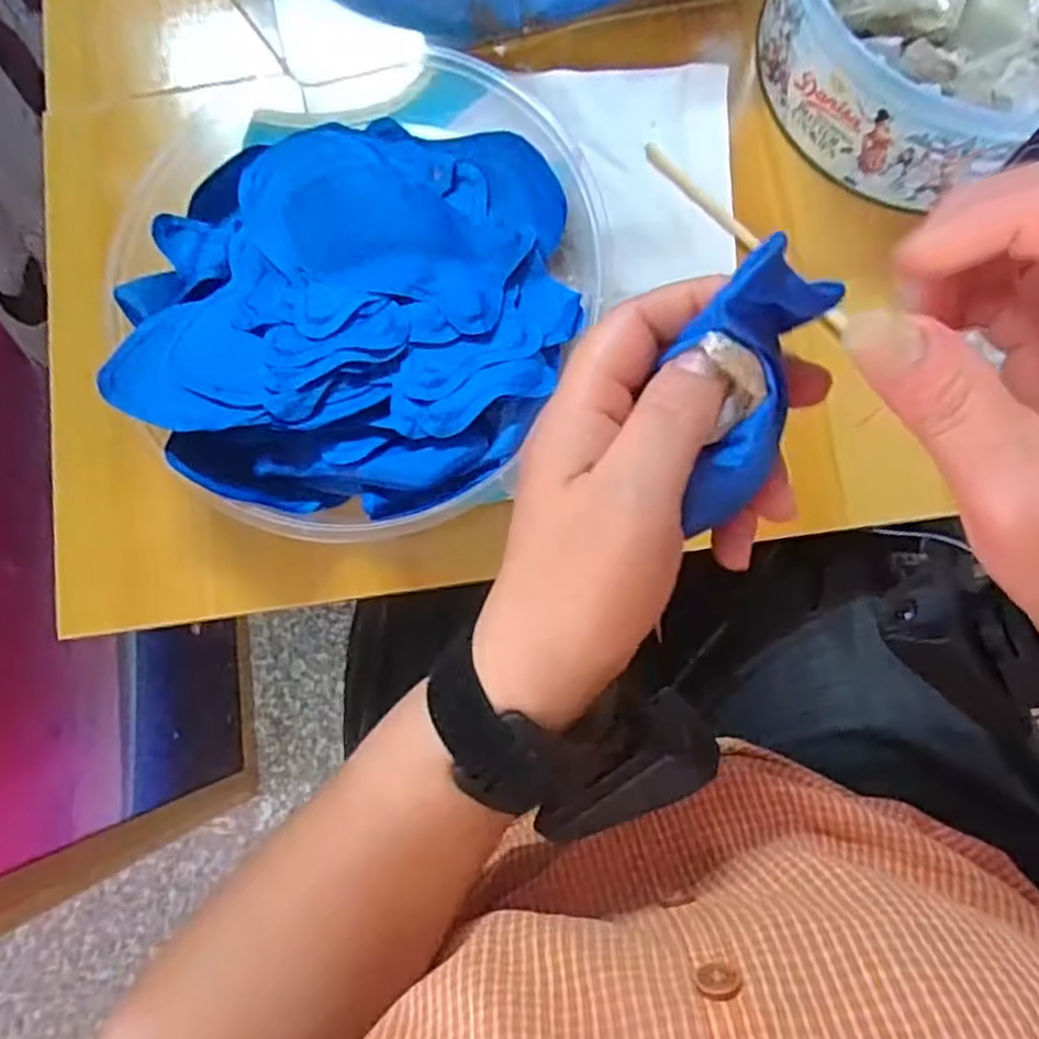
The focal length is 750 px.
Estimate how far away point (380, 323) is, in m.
0.338
